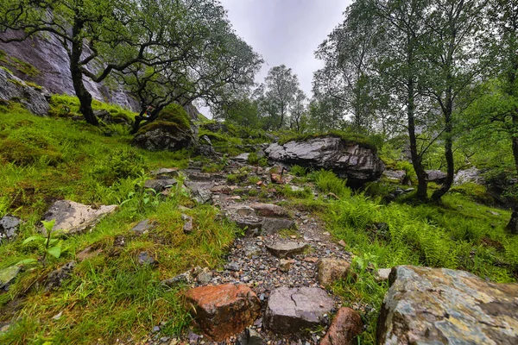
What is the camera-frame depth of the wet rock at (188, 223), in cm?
349.2
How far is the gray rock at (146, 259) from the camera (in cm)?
271.9
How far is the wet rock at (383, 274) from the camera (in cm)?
272.1
